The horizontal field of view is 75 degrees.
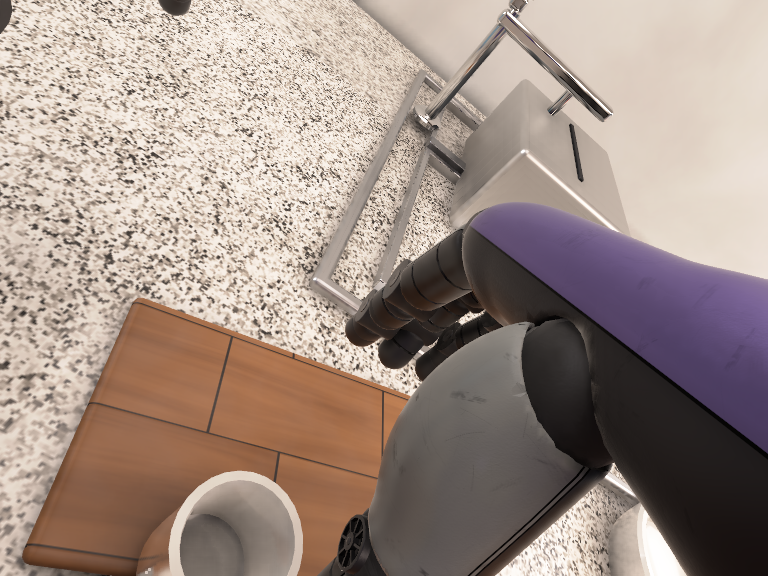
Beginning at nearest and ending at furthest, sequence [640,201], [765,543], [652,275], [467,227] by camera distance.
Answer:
[765,543] < [652,275] < [467,227] < [640,201]

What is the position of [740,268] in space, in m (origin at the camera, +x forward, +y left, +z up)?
(1.477, -1.054, 0.058)

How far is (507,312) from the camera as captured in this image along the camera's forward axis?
16.5cm

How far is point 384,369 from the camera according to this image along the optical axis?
0.605 metres

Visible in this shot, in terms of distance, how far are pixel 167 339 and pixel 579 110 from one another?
1208 millimetres

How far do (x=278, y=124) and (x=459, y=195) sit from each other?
35.0 cm

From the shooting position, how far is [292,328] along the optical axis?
1.824 ft

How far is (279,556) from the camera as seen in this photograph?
335 millimetres

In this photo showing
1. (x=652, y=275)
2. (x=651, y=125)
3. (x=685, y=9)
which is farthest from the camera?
(x=651, y=125)

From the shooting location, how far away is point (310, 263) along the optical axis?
0.630m

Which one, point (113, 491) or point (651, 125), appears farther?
point (651, 125)

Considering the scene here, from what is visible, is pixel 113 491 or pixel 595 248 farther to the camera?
pixel 113 491

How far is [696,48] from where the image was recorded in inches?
45.35

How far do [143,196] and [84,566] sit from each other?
1.162ft

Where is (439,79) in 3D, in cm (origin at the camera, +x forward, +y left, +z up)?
(129.1, -14.3, 53.9)

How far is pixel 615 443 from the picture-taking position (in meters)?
0.105

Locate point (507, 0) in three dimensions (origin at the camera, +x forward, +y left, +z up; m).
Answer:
(1.171, -0.289, 0.674)

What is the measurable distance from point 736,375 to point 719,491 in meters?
0.020

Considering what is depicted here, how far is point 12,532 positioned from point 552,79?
1.336 m

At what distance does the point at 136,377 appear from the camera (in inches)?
16.25

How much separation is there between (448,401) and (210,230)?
0.491 meters

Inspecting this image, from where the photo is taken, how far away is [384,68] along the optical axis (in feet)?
3.665

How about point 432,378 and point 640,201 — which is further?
point 640,201
